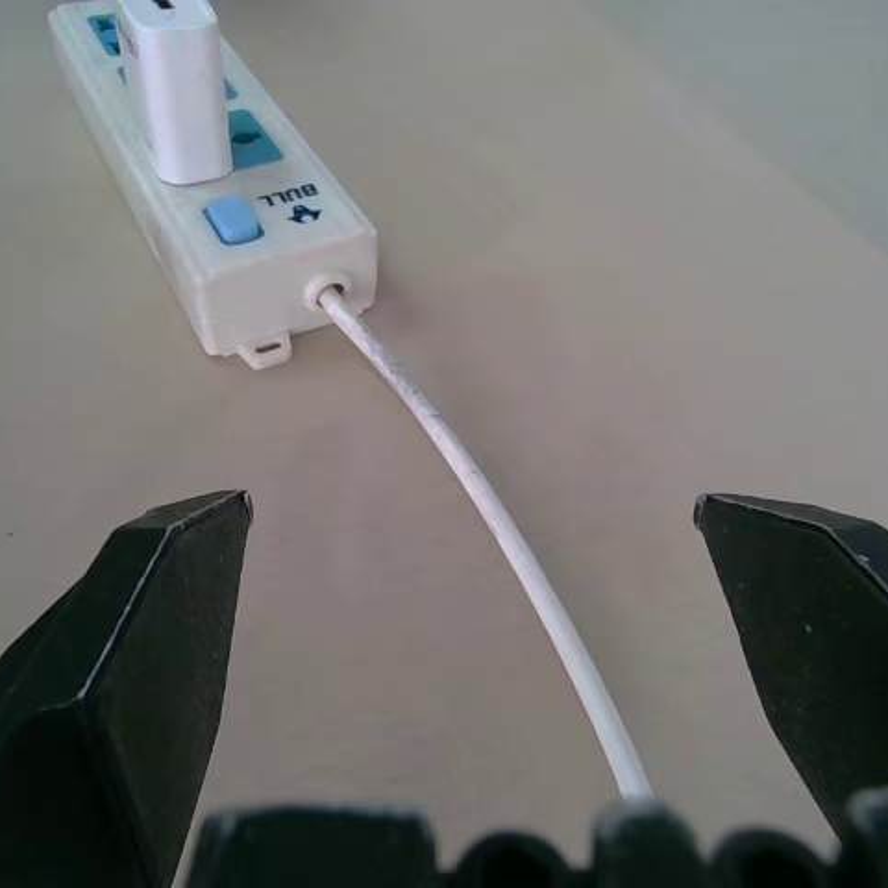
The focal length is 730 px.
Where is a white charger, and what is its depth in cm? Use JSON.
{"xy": [171, 37], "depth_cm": 19.1}
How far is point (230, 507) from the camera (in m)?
0.10
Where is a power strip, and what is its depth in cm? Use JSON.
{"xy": [252, 241], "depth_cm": 21.0}
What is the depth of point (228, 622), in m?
0.10
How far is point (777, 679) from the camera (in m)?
0.08
